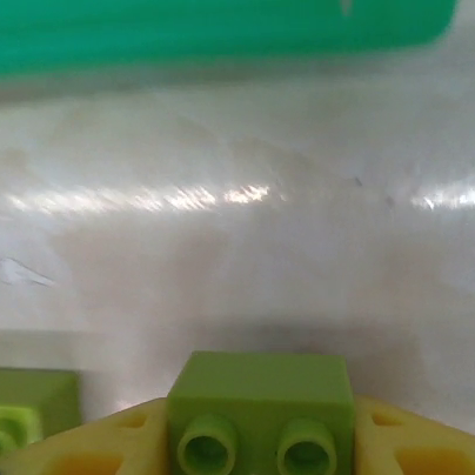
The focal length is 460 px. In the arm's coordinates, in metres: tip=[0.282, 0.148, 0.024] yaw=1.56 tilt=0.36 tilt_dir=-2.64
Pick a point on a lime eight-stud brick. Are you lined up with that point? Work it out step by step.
Lime eight-stud brick: at (261, 423)
Going straight down, the gripper lands at: (256, 422)
Gap right in the picture ≈ 0.003 m
Gap up in the picture ≈ 0.008 m
Picture right, in the arm's axes = (cos(yaw), sin(yaw)) = (cos(1.56), sin(1.56)) = (0.011, 1.000)
Picture up, in the arm's axes = (-sin(yaw), cos(yaw)) = (-1.000, 0.011)
Move = gap right * picture right + gap up * picture up = 0.003 * (0.011, 1.000) + 0.008 * (-1.000, 0.011) = (-0.008, 0.003) m
Goal = tip + move = (0.282, 0.148) + (-0.008, 0.003) = (0.274, 0.151) m
Length of the move = sqrt((-0.008)^2 + 0.003^2) = 0.009 m
Lined up (within 0.02 m)? 0.009 < 0.02, so yes
